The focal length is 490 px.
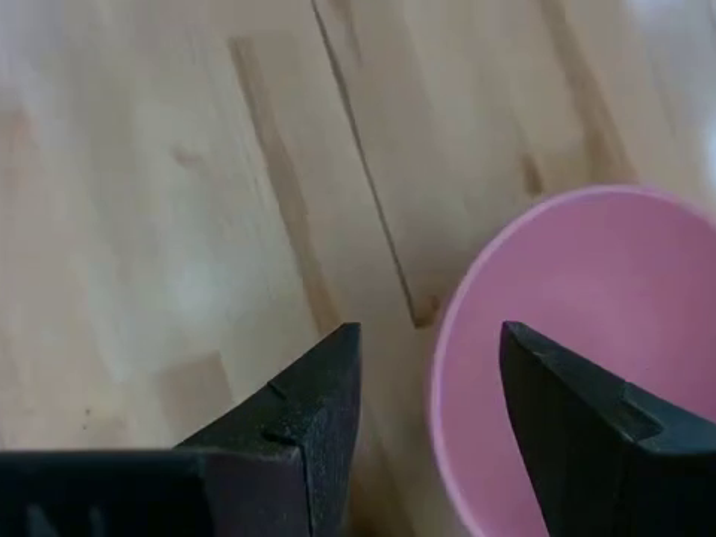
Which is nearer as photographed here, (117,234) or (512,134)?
(117,234)

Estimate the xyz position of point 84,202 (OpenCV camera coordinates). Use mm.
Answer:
(-118, -29, 219)

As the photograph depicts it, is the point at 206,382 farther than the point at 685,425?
Yes

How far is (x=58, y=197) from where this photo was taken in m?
0.218

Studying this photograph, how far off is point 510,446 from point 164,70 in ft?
0.757

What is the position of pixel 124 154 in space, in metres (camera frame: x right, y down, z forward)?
(-0.103, -0.051, 0.223)

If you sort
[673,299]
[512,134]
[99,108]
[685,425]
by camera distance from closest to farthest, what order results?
[685,425] → [673,299] → [99,108] → [512,134]

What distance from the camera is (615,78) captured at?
0.260 m

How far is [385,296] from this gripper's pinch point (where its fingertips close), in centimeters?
12.5

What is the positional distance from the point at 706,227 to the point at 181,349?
0.220m

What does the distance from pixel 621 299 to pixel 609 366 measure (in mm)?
34

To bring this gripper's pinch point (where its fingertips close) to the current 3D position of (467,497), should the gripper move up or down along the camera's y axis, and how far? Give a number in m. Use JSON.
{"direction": "down", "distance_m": 0.063}

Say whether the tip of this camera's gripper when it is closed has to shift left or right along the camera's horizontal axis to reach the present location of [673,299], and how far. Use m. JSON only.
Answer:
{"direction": "right", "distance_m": 0.117}

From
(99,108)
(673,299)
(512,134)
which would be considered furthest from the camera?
(512,134)

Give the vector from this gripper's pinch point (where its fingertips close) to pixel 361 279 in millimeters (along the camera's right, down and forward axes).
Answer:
(-16, -13, 124)

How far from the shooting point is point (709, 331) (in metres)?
0.192

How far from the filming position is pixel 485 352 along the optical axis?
0.737 ft

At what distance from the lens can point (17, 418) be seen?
0.685 ft

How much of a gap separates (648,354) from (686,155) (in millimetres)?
127

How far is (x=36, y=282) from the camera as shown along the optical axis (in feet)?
0.701

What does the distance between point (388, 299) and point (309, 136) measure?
86mm

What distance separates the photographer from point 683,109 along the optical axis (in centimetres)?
26.4

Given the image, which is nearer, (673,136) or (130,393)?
(130,393)

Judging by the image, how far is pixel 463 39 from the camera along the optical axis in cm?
24.9

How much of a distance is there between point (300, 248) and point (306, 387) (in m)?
0.159

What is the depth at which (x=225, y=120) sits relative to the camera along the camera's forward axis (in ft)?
0.753

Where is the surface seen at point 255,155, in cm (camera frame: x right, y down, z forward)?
(-4.7, -5.2, 23.0)
